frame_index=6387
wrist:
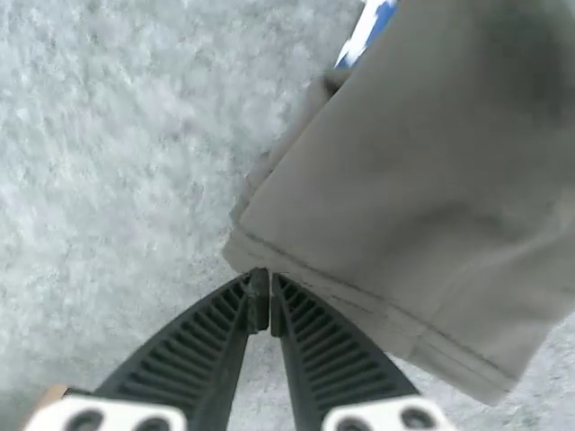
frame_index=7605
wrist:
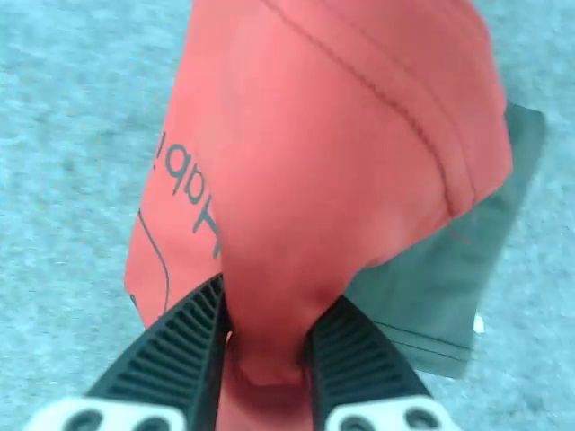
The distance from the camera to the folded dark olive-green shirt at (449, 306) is 22.9 cm.
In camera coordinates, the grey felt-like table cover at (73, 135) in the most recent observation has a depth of 25.7 cm.
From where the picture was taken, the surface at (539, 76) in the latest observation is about 28.4 cm away.
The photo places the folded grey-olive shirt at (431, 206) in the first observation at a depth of 17.5 cm.
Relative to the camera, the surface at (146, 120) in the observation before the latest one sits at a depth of 20.7 cm.
